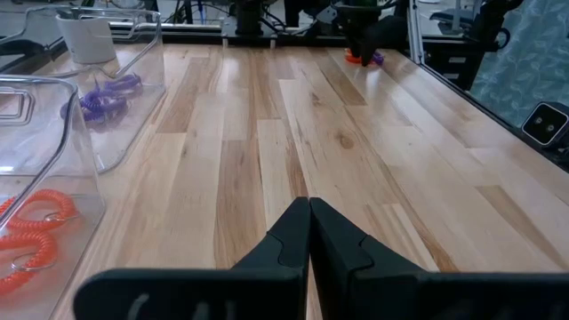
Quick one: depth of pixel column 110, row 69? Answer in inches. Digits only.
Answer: 19.7
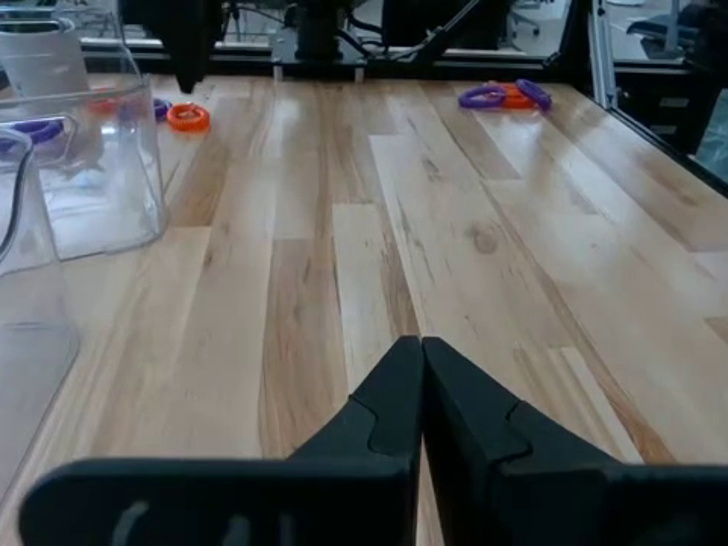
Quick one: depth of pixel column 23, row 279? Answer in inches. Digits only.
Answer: 10.5
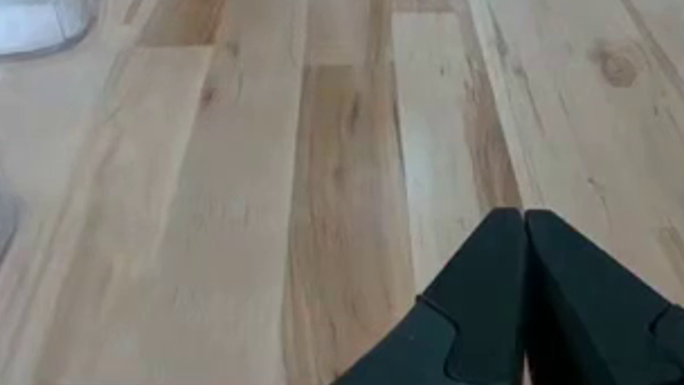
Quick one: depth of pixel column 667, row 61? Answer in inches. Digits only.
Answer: 13.4
